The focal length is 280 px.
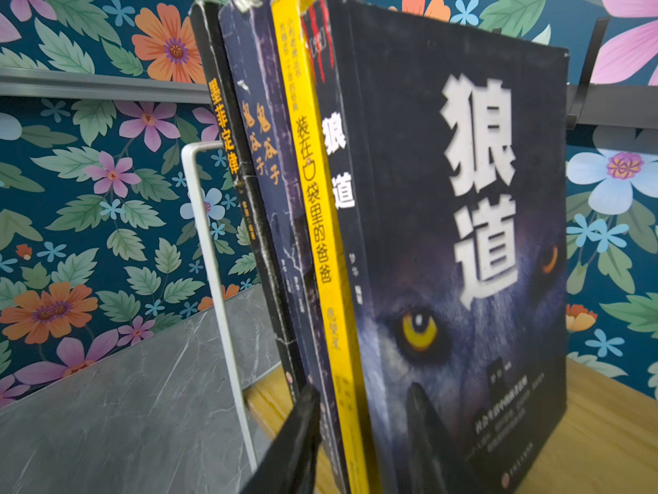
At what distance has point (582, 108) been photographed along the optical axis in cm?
22.7

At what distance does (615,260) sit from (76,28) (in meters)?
0.737

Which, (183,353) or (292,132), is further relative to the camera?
(183,353)

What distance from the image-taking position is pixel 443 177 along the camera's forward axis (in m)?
0.108

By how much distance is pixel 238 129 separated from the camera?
0.404 ft

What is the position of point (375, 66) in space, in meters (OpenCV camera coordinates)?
(0.016, -0.056, 0.089)

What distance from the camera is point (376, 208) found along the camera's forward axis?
0.308 ft

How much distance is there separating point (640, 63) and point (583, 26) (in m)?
0.058

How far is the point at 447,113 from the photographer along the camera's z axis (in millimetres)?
106

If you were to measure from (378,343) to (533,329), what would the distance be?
0.112 metres

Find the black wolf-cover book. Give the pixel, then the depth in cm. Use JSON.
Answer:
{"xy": [460, 214], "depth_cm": 11.5}

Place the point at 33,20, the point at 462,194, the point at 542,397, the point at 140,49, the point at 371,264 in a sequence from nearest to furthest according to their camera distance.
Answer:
the point at 371,264
the point at 462,194
the point at 542,397
the point at 33,20
the point at 140,49

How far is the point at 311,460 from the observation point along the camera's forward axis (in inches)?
2.79

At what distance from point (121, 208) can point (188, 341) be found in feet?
0.804

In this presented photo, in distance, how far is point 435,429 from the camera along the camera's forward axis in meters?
0.068

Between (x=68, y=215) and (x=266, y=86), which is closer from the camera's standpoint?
(x=266, y=86)

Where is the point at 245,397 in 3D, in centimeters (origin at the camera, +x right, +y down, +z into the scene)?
(-5.4, 9.3, 19.3)

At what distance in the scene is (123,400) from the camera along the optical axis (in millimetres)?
433
